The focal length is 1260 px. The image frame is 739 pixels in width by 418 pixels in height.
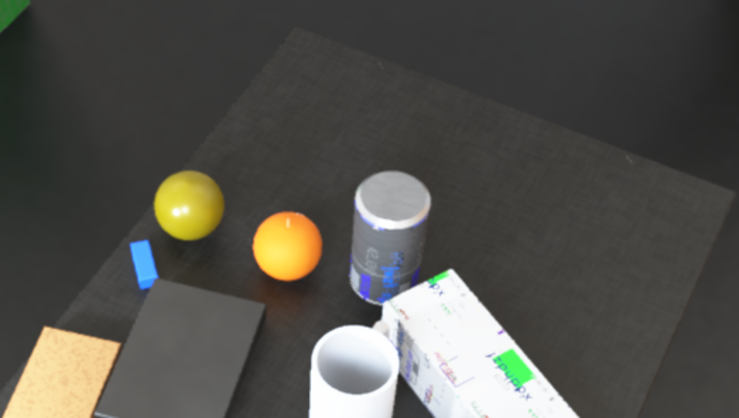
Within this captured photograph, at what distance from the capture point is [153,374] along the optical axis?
3.586 feet

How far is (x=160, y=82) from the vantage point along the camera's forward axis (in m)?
2.453

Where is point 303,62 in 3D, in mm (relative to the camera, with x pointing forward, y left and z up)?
(1390, 73, 161)

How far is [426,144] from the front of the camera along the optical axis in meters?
1.320

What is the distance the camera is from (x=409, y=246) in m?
1.118

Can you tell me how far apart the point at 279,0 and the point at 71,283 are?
813 mm

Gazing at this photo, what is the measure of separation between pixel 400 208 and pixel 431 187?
0.185 m

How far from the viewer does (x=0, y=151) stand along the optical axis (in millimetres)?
2315

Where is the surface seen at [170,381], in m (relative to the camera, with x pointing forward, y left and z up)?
(1.089, 0.174, -0.151)

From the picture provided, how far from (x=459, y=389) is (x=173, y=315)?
27.2cm

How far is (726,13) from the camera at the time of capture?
105.00 inches

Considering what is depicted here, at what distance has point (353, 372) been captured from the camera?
1.077 m

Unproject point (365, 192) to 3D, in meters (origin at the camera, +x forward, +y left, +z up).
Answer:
(1.112, 0.004, 0.014)

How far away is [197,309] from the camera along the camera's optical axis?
3.741 feet

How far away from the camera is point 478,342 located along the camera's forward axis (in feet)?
3.544
